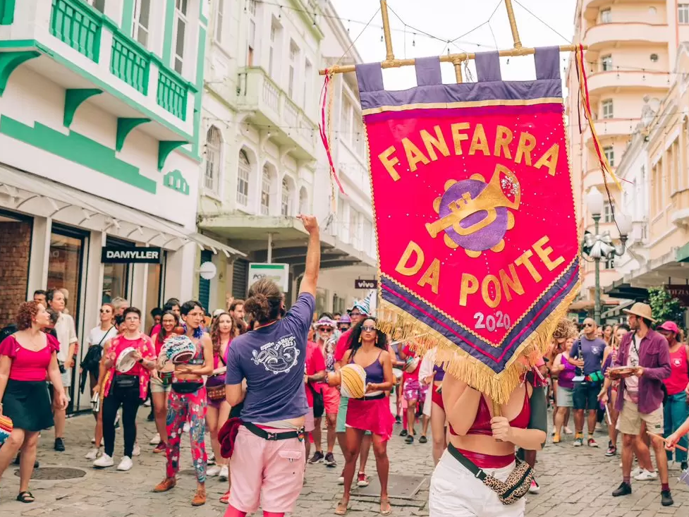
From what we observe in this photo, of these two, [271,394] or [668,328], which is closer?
[271,394]

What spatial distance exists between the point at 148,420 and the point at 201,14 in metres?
9.09

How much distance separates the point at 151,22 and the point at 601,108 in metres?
33.9

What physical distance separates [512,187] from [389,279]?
0.74m

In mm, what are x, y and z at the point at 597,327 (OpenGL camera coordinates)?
(4190, -1147, -11566)

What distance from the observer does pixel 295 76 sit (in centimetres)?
2383

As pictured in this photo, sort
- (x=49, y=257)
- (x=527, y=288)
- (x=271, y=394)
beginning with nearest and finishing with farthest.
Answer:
(x=527, y=288)
(x=271, y=394)
(x=49, y=257)

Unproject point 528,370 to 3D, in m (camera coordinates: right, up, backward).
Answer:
(0.84, -0.51, -3.23)

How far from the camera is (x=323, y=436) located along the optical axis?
1210 centimetres

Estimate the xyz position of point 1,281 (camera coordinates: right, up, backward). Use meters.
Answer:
(-5.27, -0.36, -11.97)

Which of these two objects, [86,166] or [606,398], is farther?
[86,166]

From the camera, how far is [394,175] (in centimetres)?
356

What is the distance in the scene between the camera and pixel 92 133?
44.0ft

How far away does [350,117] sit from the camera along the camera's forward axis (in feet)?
102

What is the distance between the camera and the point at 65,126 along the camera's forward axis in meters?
12.6

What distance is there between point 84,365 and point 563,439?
7.35 metres

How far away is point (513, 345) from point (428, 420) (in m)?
8.20

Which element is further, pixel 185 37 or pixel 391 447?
pixel 185 37

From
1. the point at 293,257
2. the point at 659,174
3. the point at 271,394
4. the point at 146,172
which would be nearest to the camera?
the point at 271,394

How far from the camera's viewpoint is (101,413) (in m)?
8.91

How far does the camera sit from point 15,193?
1048cm

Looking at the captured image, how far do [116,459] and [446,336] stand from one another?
703 cm

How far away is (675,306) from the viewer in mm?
22070
